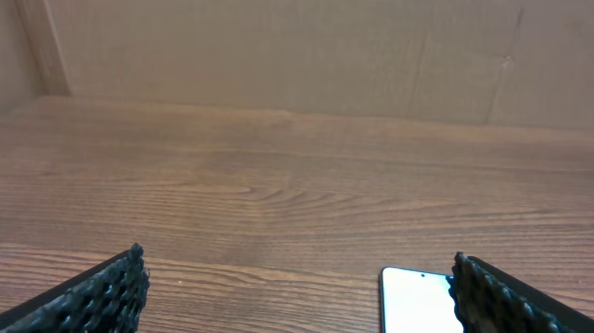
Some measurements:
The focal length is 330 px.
> How much higher or lower than the tool line is the phone, as seen by the wrist camera?
6.3 inches down.
> Robot, how far forward along the tool axis is the phone from your fingertips?
Approximately 4.6 inches.
> Lateral offset, tool tip to the phone?
3.8 inches right.
